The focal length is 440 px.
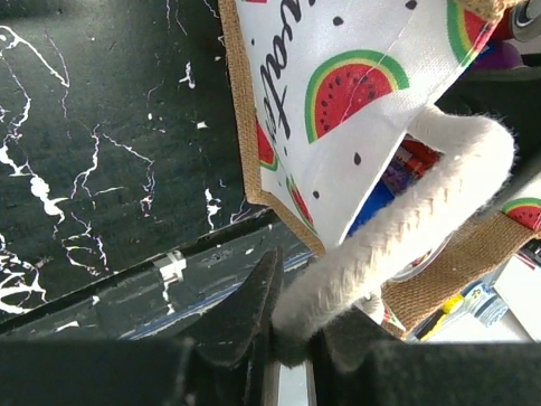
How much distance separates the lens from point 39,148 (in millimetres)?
230

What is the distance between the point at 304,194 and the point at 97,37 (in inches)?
4.96

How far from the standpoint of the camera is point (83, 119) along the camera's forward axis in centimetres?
23.3

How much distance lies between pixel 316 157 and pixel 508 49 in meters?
0.119

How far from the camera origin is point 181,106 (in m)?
0.259

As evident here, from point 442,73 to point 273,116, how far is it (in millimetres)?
82

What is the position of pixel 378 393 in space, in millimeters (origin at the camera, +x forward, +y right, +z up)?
(31, 8, -14)

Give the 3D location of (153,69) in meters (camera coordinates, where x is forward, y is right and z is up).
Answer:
(0.237, -0.062, 0.071)

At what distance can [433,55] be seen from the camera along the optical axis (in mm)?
131

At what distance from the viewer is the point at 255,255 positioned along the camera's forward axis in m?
0.395

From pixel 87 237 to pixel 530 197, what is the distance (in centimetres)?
28.2

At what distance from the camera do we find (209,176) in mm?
304

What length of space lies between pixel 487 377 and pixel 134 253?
0.987ft

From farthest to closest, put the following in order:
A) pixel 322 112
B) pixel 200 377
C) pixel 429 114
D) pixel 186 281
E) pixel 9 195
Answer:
pixel 186 281
pixel 9 195
pixel 322 112
pixel 429 114
pixel 200 377

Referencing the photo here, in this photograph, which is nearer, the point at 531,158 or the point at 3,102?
the point at 531,158

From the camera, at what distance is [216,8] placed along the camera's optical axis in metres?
0.233

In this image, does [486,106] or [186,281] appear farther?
[186,281]

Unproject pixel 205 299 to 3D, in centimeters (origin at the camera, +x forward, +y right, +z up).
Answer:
(39.2, -5.7, -8.5)

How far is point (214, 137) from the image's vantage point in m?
0.286

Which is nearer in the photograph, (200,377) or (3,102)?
(200,377)

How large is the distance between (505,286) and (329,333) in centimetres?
96.4

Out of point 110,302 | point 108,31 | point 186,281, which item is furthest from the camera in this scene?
point 186,281

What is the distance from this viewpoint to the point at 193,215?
32.0cm
